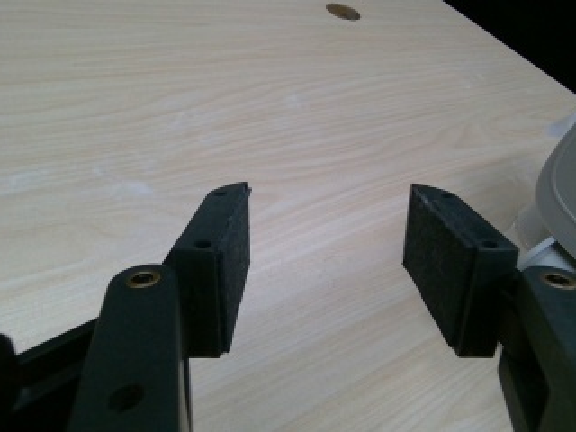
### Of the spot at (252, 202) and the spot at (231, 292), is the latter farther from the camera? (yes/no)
No.

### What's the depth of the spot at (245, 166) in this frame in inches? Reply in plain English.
Close to 11.6 in.

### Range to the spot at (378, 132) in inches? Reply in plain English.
Estimated at 14.2 in.

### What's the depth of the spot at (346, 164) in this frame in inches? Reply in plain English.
About 12.6 in from the camera.

